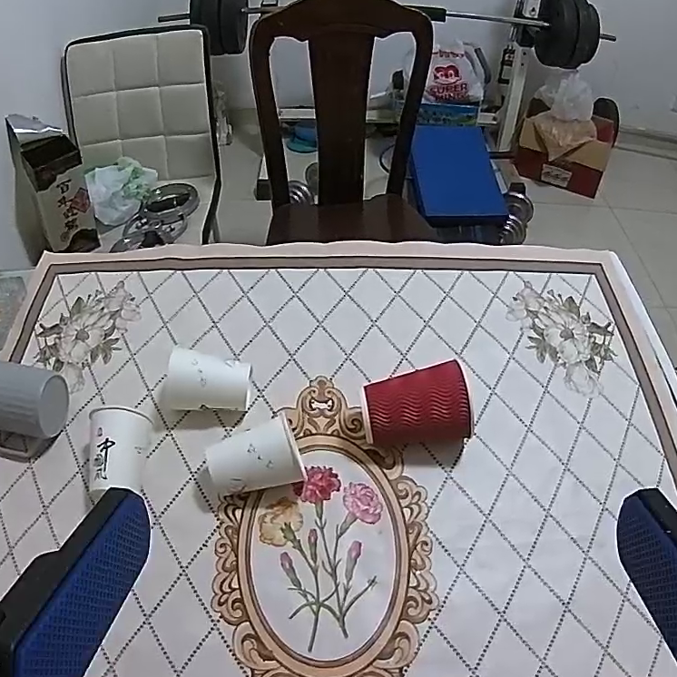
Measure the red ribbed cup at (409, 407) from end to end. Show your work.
Real span ≈ 10.6 cm
Endpoints: (365, 414), (469, 398)
Apparent span = √((469 - 365)² + (414 - 398)²) = 105 px
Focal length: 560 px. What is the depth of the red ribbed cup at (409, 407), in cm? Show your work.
Distance = focal length · real span / apparent span = 560 · 10.6 / 105 = 56.5 cm
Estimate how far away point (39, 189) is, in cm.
101.7
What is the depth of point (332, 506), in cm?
55.1
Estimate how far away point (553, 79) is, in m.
2.059
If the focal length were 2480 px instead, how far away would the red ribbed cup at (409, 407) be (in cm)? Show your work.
Distance = focal length · real span / apparent span = 2480 · 10.6 / 105 = 250.4 cm
